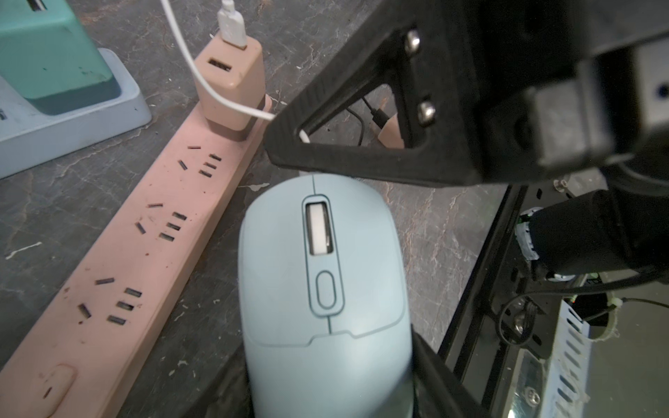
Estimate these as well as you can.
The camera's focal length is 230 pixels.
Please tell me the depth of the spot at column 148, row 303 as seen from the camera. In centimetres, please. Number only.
12.0
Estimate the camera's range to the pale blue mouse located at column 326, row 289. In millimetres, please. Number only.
68
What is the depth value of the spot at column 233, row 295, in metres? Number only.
0.158
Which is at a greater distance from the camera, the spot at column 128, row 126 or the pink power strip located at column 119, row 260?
spot at column 128, row 126
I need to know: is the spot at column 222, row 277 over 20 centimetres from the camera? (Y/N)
N.
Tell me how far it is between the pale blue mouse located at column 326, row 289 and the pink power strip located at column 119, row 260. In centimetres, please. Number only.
12.2
